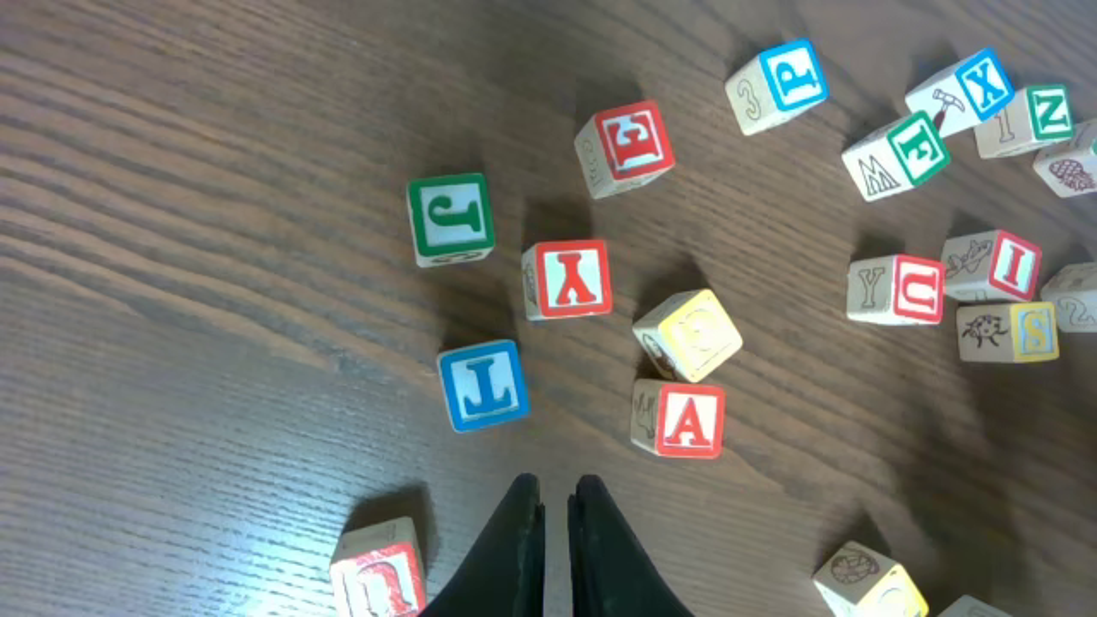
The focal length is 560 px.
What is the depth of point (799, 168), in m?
0.288
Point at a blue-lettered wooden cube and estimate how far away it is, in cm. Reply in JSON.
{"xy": [482, 367], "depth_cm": 21.3}
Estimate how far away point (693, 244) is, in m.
0.271
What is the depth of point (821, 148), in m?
0.292
